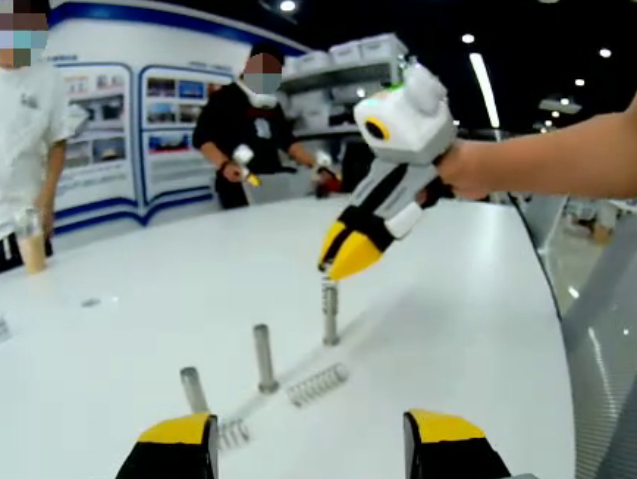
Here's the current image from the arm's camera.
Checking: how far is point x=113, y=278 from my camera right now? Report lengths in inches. 19.8 inches
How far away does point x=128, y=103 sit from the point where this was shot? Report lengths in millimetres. 1839 millimetres
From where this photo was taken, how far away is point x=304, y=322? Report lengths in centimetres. 34.3 centimetres
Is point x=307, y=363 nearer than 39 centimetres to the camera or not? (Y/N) Y
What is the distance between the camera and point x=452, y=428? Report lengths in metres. 0.082 metres
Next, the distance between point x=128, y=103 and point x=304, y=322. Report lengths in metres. 2.325 metres
